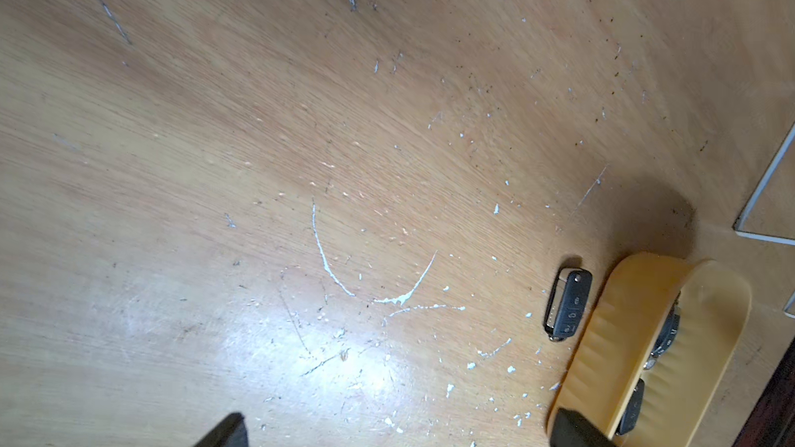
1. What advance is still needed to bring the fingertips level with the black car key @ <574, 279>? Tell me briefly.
Close to 192mm.
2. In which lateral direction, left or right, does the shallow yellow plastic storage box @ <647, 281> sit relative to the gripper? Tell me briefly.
Right, as far as I can tell.
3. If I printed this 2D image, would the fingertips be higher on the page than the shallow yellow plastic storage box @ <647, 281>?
Nope.
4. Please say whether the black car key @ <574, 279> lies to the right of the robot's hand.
Yep.
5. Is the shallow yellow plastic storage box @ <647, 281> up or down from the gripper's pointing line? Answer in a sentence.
Move the gripper down.
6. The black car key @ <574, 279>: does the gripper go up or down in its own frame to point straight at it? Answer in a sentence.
It's down.
